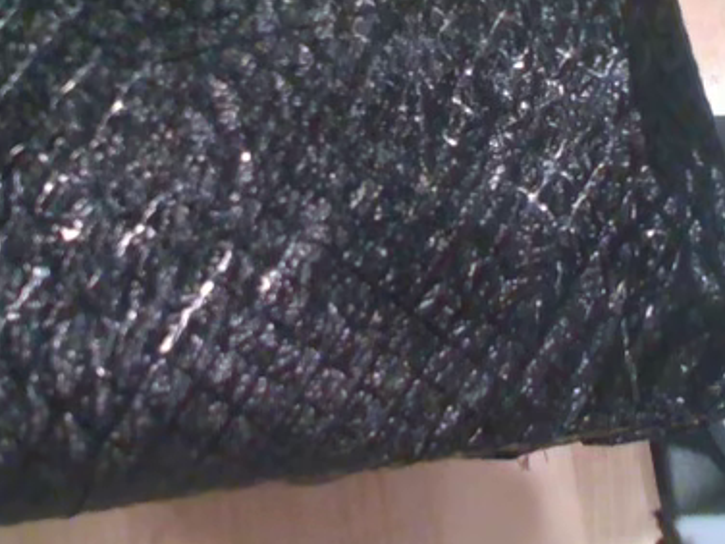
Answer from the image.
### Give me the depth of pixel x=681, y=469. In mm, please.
about 345 millimetres

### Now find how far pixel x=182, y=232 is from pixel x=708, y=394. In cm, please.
about 11.5 centimetres

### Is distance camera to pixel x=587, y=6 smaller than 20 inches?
yes

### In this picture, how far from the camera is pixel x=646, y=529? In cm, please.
about 34.3 centimetres

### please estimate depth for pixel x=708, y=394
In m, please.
about 0.250 metres

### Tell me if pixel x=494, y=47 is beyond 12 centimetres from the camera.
yes

